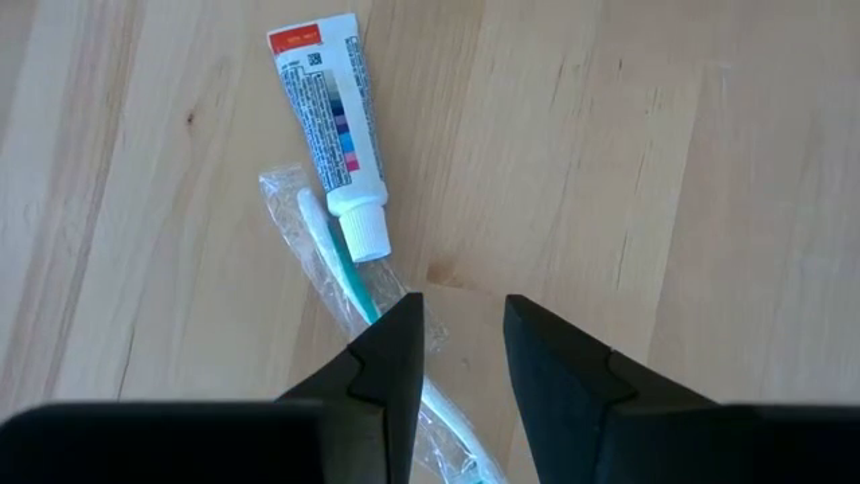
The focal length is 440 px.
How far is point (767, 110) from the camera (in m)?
0.179
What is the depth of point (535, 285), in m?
0.178
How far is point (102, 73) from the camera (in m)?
0.184
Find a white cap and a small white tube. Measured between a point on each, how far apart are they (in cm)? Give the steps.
White cap: pixel (363, 221), depth ≈ 16.3 cm
Small white tube: pixel (315, 46), depth ≈ 17.8 cm
Offset in the image plane ≈ 7.6 cm
Depth offset = 17.8 - 16.3 = 1.5 cm
Straight-line distance = √(offset in the image plane² + depth offset²) = √(7.6² + 1.5²) = 7.7 cm
